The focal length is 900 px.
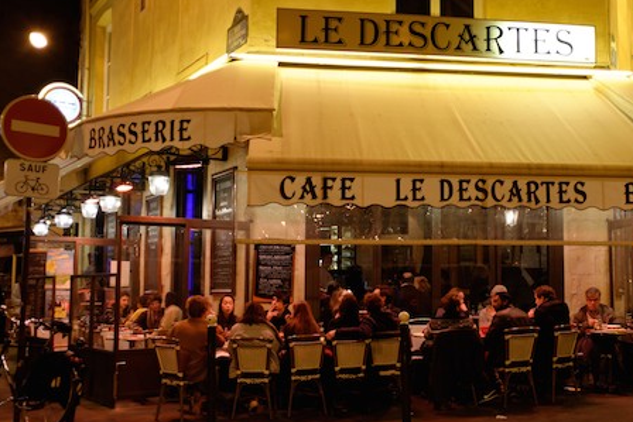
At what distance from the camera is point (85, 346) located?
12.4m

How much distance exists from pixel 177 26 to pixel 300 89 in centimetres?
460

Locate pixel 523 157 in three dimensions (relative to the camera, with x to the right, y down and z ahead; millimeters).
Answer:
(2442, -634, 10372)

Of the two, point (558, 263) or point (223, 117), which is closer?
point (223, 117)

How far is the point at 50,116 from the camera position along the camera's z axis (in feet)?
34.6

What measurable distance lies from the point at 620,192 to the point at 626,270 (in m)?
4.59

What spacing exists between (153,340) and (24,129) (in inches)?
126

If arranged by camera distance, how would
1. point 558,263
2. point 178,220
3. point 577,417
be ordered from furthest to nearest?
point 558,263
point 178,220
point 577,417

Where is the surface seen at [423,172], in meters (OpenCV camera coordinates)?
(1.22, -0.43, 10.11)

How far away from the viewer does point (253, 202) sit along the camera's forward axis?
9.95m

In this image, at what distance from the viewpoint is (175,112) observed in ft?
35.5

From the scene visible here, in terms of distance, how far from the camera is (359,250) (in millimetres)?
14533

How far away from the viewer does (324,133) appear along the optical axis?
1067cm

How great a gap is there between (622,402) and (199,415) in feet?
17.1

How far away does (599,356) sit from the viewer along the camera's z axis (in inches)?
477

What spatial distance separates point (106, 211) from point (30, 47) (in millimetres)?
18005

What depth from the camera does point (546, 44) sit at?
12.9m

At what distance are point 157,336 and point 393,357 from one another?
3147 millimetres

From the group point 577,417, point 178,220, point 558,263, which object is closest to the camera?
point 577,417

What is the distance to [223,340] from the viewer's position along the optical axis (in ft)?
37.1

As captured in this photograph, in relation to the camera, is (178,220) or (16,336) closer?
(178,220)

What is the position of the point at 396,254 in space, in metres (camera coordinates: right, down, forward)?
(1.33, 0.72, 14.64)

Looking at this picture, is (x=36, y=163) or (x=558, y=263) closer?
(x=36, y=163)
